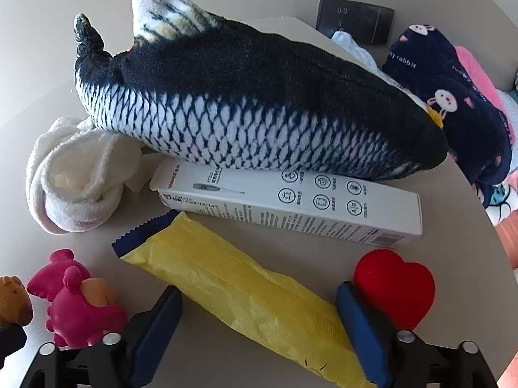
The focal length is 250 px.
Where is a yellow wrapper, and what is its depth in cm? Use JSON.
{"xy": [243, 291], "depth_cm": 10.1}
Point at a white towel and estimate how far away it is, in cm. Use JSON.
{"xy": [74, 179], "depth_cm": 7.5}
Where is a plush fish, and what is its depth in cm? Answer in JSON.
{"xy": [259, 115], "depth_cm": 8.2}
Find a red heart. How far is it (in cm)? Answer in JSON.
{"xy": [396, 287], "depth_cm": 9.7}
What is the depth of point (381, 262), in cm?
10.5
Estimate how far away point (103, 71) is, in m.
0.082
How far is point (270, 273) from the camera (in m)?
0.110
